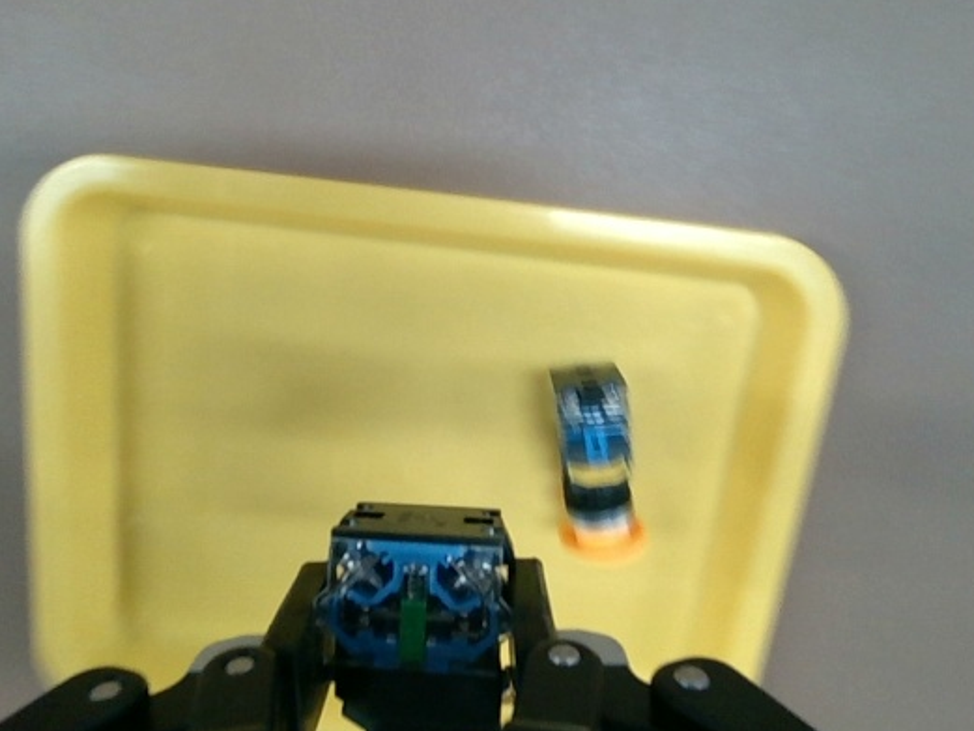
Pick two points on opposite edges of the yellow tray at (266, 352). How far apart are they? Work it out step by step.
Real size ≈ 33.7 cm
Edges: (28, 422), (821, 422)
Apparent size = 821 − 28 = 793 px
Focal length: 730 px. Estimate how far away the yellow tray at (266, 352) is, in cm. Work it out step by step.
Depth = focal length × real size / apparent size = 730 × 33.7 / 793 = 31.0 cm
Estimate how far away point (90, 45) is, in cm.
29.8
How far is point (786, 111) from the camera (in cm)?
29.0
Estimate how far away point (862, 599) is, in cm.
34.0
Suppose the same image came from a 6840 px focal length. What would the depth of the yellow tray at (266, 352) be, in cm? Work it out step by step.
Depth = focal length × real size / apparent size = 6840 × 33.7 / 793 = 290.7 cm
